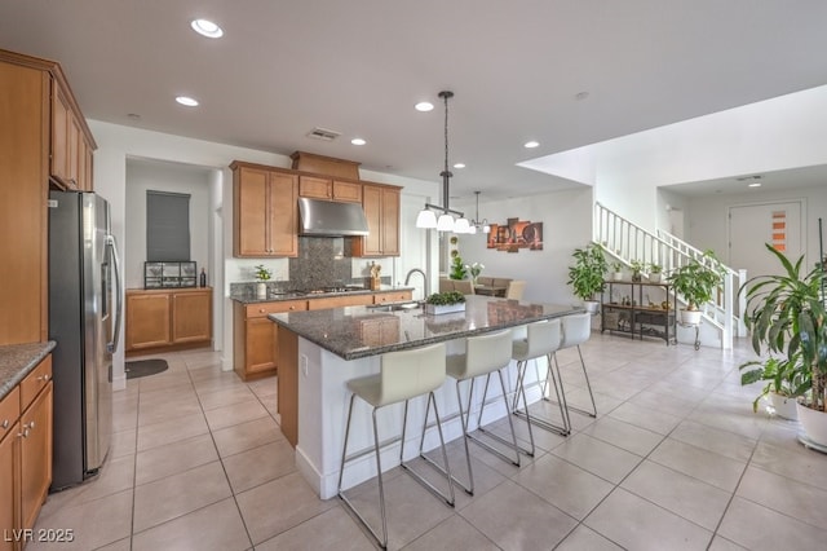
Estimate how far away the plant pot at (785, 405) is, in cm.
302.3
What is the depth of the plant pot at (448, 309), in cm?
288.3
